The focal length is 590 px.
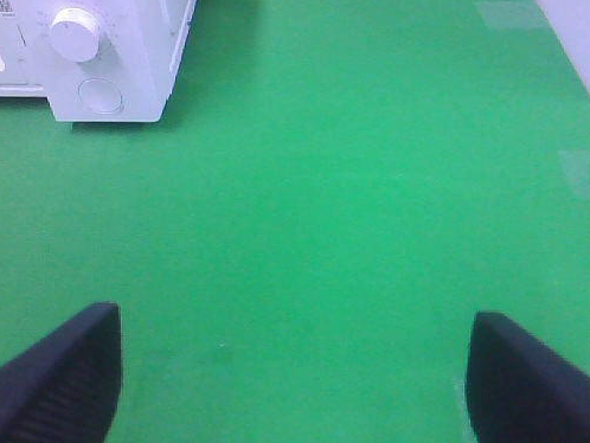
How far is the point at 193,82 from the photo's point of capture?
56.2 cm

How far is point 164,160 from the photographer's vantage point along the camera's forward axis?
19.46 inches

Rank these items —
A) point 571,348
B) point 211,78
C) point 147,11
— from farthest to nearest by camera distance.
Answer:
point 211,78 > point 147,11 > point 571,348

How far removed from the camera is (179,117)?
20.85 inches

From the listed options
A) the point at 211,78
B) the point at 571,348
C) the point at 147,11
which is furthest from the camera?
the point at 211,78

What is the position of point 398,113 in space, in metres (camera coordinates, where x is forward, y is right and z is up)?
(0.522, 0.092, 0.097)

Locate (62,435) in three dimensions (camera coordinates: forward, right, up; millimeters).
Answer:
(92, -35, -32)

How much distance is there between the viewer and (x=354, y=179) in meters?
0.471

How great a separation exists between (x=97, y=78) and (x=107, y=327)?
1.351ft

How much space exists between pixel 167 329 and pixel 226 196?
0.395 ft

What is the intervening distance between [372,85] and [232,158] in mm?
156

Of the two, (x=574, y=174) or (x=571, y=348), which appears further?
(x=574, y=174)

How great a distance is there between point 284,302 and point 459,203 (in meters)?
0.157

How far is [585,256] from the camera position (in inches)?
16.31

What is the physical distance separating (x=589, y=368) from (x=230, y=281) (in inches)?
9.11

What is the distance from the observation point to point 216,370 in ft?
1.214

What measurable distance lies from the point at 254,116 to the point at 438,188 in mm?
177

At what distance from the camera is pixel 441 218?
1.447ft

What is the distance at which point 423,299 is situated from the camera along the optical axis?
0.396 meters

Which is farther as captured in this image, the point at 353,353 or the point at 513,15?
the point at 513,15

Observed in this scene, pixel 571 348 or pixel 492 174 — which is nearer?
pixel 571 348

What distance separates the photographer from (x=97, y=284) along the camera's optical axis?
415 millimetres

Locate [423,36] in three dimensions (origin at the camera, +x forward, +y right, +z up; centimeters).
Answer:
(59.9, 13.2, 19.0)
